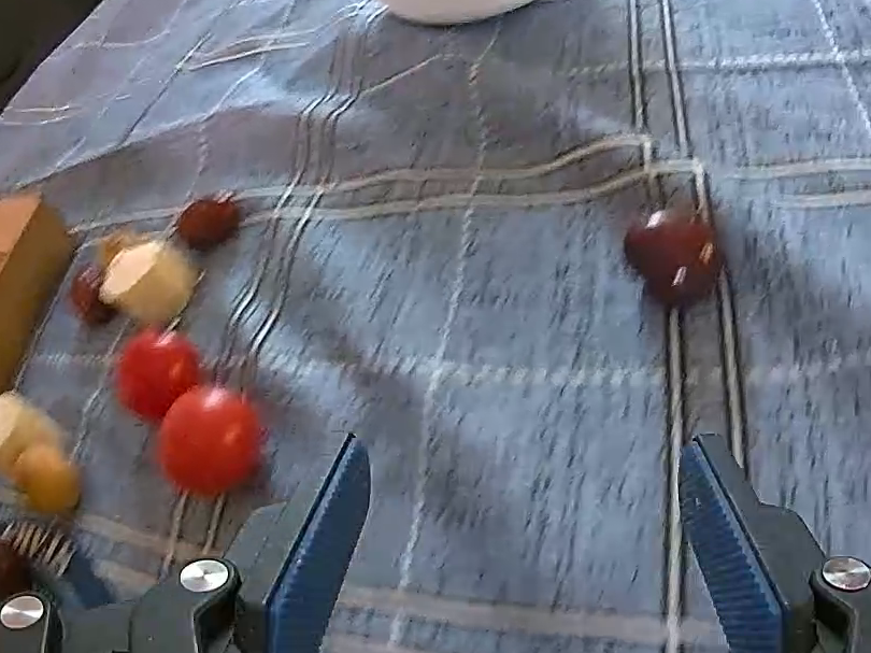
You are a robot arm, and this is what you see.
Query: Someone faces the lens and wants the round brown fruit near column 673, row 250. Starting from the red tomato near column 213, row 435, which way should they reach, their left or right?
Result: left
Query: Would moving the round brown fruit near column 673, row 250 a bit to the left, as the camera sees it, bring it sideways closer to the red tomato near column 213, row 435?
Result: yes
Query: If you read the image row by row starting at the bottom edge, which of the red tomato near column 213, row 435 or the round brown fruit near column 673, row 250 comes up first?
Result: the red tomato
